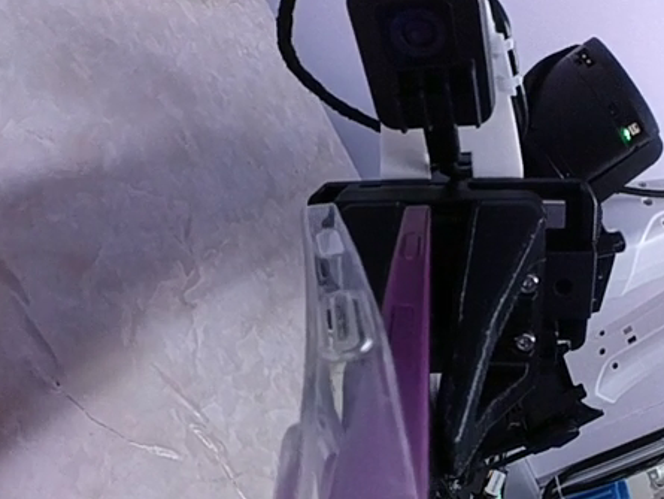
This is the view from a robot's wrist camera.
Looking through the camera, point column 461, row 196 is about 15.6 centimetres away.
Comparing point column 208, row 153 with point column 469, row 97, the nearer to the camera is point column 469, row 97.
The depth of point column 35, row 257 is 20.6 centimetres.
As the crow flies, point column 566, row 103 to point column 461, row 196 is 10.9 centimetres.
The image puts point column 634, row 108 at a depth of 20.5 centimetres.
